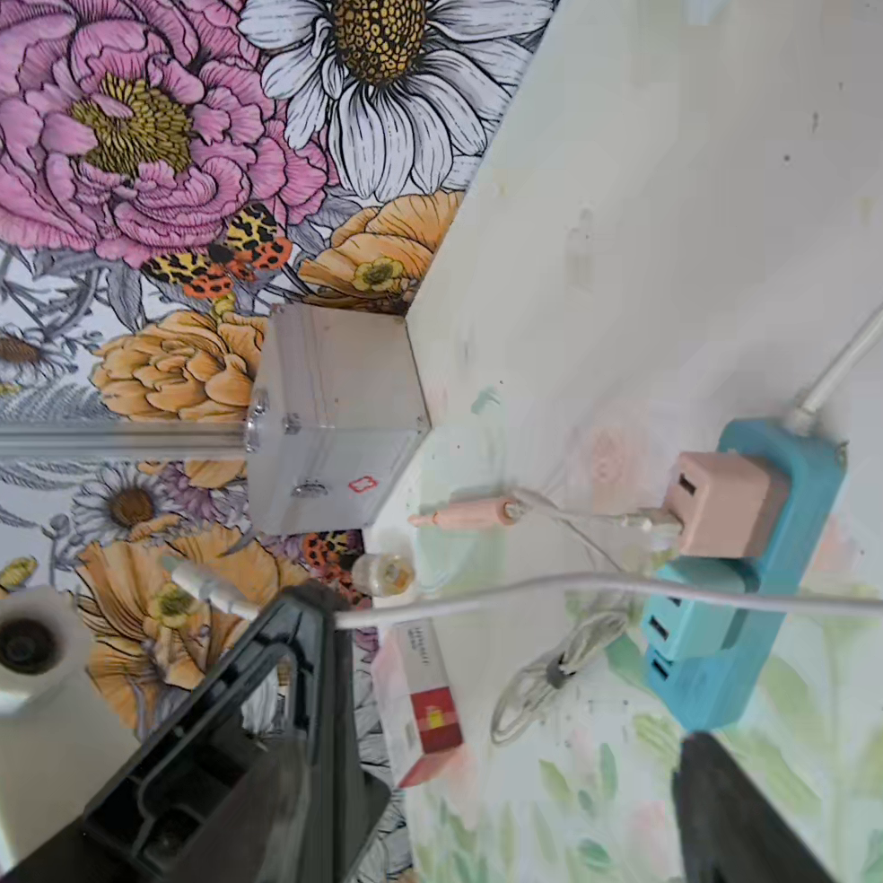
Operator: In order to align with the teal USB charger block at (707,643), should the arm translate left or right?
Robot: right
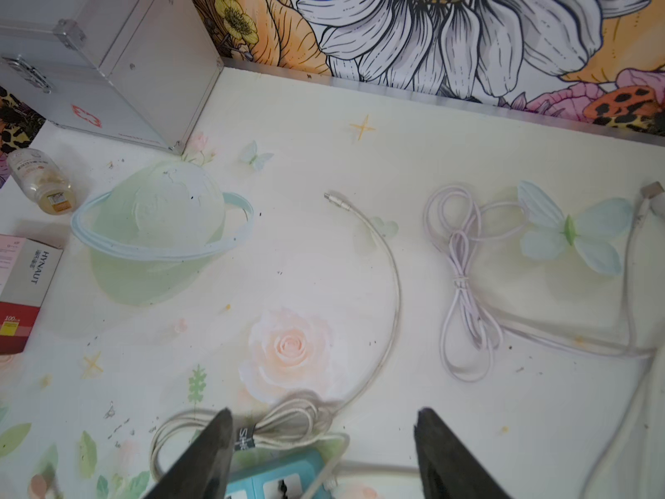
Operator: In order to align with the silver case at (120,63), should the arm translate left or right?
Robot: left
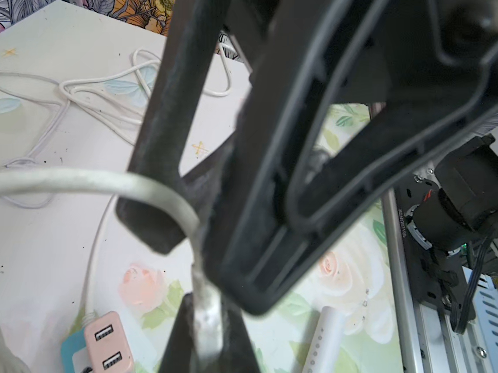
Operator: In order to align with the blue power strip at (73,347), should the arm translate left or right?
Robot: left
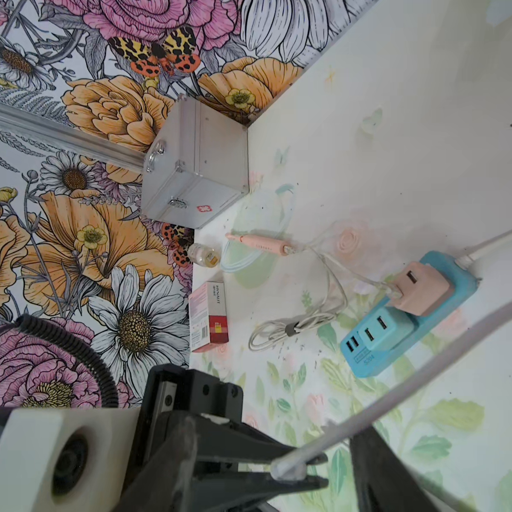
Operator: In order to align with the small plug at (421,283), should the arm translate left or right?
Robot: right
